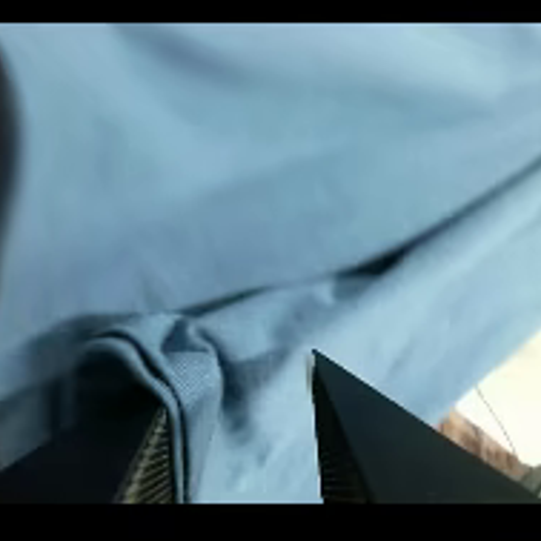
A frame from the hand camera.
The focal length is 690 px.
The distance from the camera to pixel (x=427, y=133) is 260 mm.
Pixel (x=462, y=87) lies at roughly 270 mm from the camera.
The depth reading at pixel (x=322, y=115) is 211 mm.
